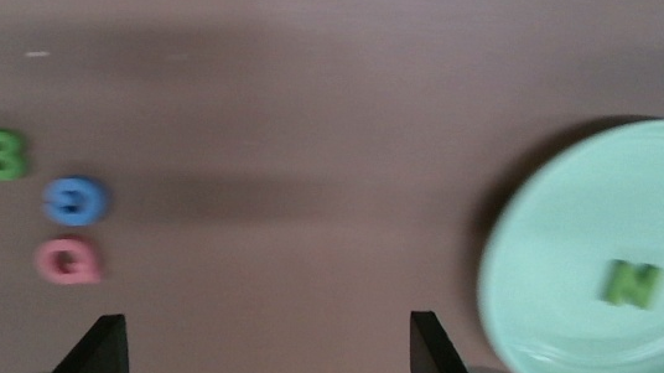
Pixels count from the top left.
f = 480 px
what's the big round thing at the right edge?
It's a mint green plate.
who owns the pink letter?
Can't tell who owns it from a photo.
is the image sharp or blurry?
Somewhat blurry.
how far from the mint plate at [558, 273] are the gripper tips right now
23.7 cm
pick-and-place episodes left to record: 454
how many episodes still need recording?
There are 454 episodes left to record.
